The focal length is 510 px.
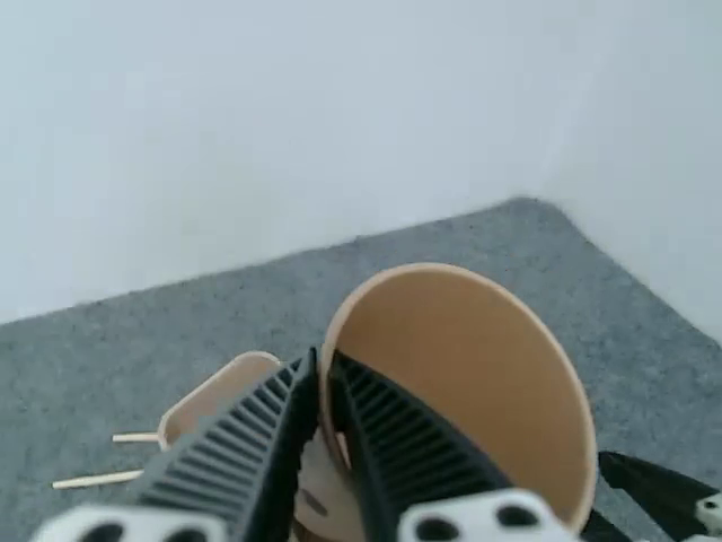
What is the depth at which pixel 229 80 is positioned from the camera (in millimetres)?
459

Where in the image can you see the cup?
(461, 374)

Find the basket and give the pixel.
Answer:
(220, 391)

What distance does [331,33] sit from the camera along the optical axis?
45.7 cm

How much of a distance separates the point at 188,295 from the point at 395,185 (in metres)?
0.27

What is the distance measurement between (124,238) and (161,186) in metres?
0.07

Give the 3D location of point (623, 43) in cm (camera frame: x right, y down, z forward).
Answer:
(30.0, -24.2, 56.3)

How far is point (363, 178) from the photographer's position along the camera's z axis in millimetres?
563

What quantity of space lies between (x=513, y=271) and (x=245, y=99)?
0.33 meters

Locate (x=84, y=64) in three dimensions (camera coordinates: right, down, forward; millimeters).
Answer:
(-206, -155, 400)

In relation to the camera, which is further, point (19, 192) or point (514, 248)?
point (514, 248)

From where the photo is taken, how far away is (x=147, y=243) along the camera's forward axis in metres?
0.43

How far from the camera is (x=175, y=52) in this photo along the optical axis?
421 millimetres

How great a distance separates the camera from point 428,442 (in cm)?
9.3

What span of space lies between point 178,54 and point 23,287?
0.22 m

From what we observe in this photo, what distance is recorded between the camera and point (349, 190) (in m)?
0.55

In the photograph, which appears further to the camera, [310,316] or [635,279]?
[635,279]

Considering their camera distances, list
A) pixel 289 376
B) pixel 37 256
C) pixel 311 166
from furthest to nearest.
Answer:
pixel 311 166
pixel 37 256
pixel 289 376

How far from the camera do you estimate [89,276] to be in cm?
39.7
